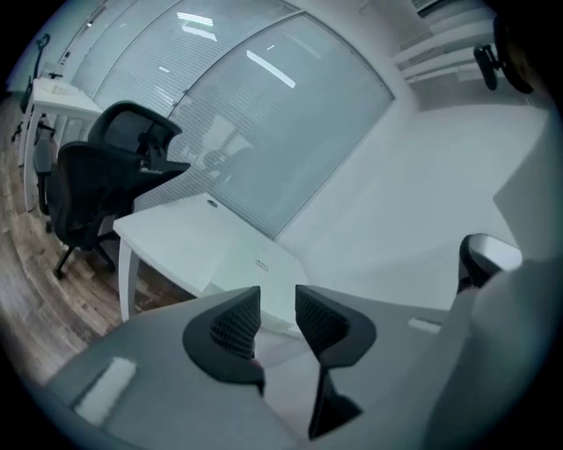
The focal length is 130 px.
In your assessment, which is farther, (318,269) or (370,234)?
(318,269)

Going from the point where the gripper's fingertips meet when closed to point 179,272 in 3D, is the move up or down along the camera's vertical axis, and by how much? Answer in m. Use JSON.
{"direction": "down", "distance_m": 0.056}

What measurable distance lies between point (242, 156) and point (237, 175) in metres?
0.112

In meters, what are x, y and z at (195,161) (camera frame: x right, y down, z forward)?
(-0.502, -0.371, 0.667)

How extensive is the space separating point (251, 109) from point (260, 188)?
1.567 ft

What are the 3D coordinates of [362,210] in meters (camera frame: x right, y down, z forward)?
(0.557, -0.089, 0.810)

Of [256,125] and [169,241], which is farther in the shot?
[256,125]

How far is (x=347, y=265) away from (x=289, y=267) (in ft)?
1.116

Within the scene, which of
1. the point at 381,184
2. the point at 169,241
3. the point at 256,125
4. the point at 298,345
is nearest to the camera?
the point at 169,241

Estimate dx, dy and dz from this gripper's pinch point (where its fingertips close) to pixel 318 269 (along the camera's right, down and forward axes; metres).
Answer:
(0.248, 0.259, 0.747)

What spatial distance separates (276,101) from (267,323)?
3.450 ft

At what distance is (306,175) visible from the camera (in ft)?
2.648

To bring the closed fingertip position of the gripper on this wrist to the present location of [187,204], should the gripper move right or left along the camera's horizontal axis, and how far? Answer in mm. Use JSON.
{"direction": "left", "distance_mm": 399}

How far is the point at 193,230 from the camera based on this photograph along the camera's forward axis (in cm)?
39.4

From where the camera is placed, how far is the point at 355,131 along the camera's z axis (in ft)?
2.403

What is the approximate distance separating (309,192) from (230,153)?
548 millimetres

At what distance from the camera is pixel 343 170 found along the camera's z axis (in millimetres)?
816

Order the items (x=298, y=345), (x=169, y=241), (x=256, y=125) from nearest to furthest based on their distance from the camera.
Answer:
(x=169, y=241) < (x=298, y=345) < (x=256, y=125)

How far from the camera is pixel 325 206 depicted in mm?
894

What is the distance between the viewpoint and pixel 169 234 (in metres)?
0.305

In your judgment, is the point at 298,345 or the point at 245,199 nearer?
the point at 298,345

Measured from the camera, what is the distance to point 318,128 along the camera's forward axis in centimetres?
70.3

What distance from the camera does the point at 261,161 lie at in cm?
73.6

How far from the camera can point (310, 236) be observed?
97.2 centimetres

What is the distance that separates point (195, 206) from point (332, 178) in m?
0.817

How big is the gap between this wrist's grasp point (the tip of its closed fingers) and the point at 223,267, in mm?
322

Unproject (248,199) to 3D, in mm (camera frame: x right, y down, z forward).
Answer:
(-199, -148, 809)
